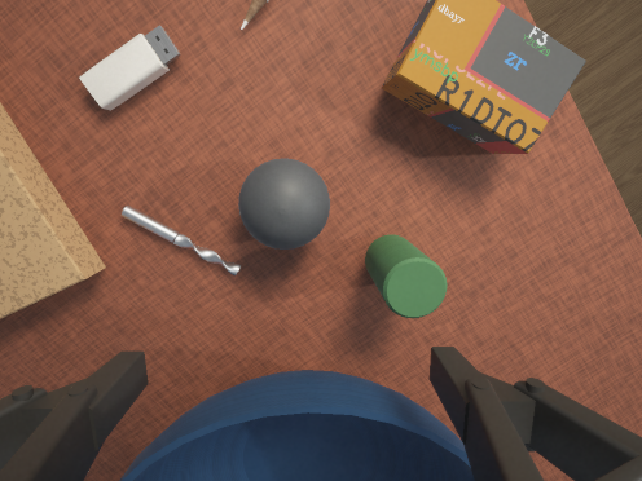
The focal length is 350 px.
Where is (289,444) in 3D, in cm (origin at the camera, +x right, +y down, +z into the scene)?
(-2.0, 12.6, 22.0)

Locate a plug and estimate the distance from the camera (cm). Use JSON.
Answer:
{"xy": [130, 67], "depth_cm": 16.1}

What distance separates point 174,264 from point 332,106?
0.390 feet

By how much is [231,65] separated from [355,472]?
249 mm

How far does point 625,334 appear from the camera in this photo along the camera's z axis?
8.60 inches

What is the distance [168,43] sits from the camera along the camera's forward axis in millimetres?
162

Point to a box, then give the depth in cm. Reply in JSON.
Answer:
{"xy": [482, 71], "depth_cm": 14.9}

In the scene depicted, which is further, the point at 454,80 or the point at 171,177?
the point at 171,177

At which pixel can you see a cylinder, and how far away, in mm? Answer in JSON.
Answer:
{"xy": [405, 277], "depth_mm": 151}

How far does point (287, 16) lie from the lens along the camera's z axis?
0.552 ft

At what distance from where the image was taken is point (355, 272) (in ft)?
0.656

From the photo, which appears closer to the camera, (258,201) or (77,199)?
(258,201)

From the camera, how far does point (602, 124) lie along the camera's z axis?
1055 millimetres

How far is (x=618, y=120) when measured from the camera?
41.52 inches

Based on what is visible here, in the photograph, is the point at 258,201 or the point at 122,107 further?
the point at 122,107

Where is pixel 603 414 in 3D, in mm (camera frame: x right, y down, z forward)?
(184, 113, 231)

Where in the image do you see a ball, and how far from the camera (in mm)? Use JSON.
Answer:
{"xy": [284, 203], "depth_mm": 146}

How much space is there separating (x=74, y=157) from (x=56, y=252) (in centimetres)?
4.9

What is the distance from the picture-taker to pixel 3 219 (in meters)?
0.164

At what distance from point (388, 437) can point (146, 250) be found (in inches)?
7.07

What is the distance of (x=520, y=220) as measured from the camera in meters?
0.198
